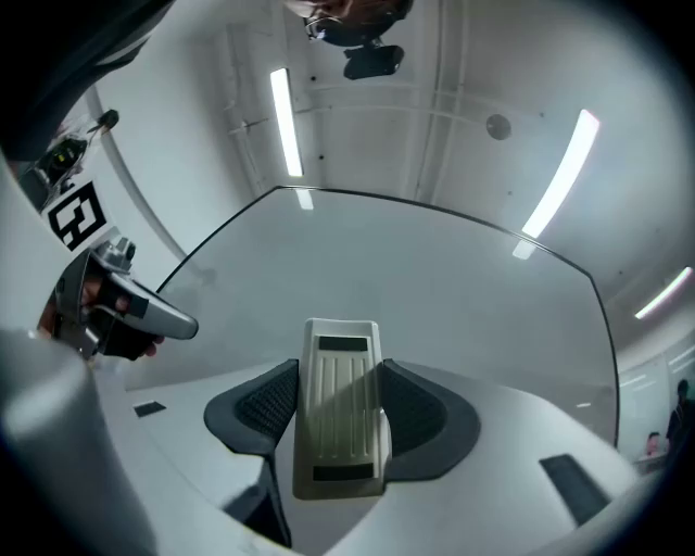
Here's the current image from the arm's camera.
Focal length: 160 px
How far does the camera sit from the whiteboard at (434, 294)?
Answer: Estimated at 0.242 meters.
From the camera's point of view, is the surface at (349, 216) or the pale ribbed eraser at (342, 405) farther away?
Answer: The surface at (349, 216), by depth.
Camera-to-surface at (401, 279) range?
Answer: It's 0.265 meters away.
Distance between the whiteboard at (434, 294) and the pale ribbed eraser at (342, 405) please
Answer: They're about 0.221 meters apart.
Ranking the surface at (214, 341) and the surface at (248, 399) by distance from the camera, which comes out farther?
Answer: I think the surface at (214, 341).
